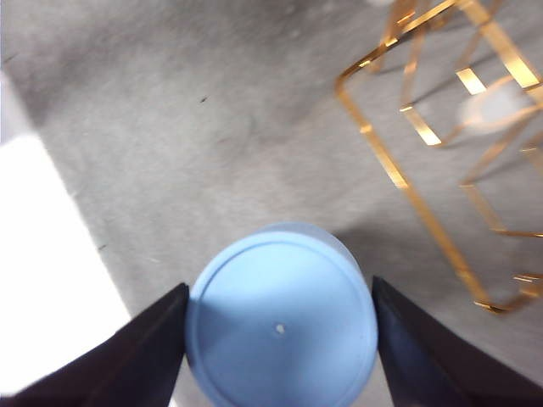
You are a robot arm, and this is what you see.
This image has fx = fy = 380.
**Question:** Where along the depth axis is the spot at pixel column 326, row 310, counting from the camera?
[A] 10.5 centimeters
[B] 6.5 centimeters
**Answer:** [A]

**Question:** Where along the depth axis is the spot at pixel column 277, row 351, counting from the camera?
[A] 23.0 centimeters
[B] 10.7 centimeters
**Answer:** [B]

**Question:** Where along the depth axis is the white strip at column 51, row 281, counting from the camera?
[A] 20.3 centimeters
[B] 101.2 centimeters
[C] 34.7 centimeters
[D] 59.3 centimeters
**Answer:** [C]

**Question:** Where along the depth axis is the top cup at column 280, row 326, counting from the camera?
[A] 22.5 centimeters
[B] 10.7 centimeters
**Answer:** [B]

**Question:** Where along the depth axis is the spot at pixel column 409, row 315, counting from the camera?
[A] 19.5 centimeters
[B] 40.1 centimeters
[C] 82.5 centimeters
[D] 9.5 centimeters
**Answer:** [D]

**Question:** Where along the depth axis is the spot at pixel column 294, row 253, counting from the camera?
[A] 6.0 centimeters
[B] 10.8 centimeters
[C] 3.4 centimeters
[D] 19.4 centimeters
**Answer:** [B]

